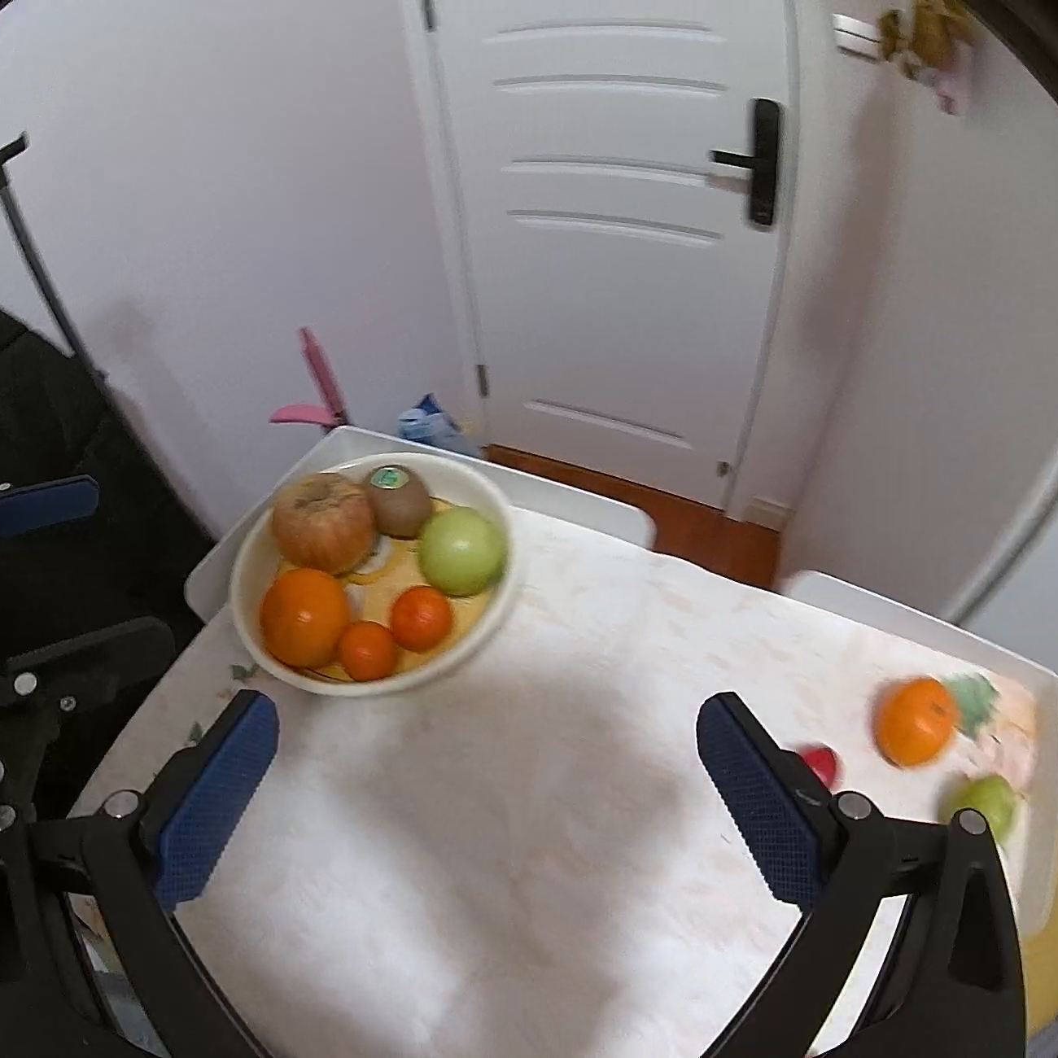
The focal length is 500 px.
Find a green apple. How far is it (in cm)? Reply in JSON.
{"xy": [461, 548], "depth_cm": 29.7}
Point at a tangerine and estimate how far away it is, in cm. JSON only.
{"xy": [303, 608], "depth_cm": 27.3}
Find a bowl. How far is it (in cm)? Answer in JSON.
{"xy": [452, 483], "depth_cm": 37.2}
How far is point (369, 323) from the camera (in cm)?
101.1
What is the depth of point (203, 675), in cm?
30.7
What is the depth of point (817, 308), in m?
0.77
